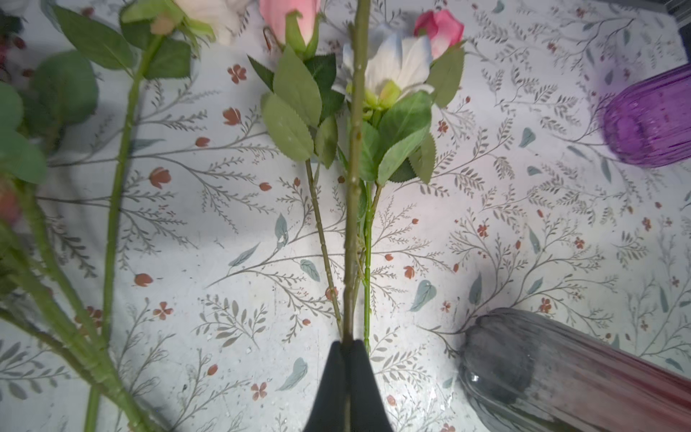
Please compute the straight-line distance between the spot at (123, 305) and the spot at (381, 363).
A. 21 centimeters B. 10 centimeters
A
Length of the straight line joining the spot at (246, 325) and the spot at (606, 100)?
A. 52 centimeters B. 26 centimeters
A
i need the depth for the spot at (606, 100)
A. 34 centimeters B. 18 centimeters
A
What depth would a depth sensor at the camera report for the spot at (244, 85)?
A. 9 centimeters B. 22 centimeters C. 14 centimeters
B
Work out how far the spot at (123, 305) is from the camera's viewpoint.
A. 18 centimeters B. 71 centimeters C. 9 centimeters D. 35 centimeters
A
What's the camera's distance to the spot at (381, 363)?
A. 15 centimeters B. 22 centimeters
B
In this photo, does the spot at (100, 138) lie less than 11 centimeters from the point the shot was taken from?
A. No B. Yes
A
